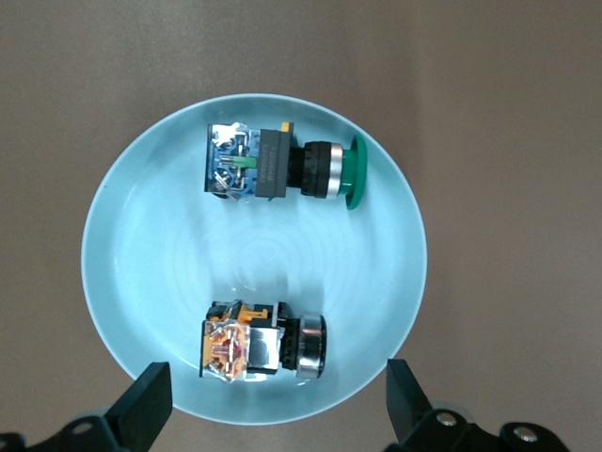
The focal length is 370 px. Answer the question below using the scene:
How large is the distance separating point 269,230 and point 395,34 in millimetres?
129

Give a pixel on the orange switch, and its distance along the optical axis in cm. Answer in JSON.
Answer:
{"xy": [261, 341], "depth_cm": 19.3}

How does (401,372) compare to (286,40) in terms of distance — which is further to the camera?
(286,40)

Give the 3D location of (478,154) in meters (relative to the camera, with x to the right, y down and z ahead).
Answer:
(0.103, -0.045, 0.215)

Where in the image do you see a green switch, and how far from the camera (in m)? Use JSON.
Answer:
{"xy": [282, 166], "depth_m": 0.176}

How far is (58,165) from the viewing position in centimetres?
19.5

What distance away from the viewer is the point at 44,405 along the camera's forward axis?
8.58 inches

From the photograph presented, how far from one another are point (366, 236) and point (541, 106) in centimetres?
12.9

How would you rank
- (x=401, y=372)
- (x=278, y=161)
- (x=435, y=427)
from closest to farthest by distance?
(x=435, y=427) → (x=401, y=372) → (x=278, y=161)

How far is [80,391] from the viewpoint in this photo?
21.9 cm

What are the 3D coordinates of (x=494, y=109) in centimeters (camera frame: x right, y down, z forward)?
(11.1, -7.0, 21.1)

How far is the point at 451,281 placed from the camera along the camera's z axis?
0.228 m

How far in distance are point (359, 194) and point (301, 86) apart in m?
0.071

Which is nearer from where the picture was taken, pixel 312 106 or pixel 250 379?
pixel 312 106

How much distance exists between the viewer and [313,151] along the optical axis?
17.9cm

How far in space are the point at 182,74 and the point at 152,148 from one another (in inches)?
1.70

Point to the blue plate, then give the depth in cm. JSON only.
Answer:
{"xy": [132, 311], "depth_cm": 20.9}

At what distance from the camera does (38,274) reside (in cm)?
20.4

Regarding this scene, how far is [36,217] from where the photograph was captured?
19.9cm

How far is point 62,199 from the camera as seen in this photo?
19.9 cm
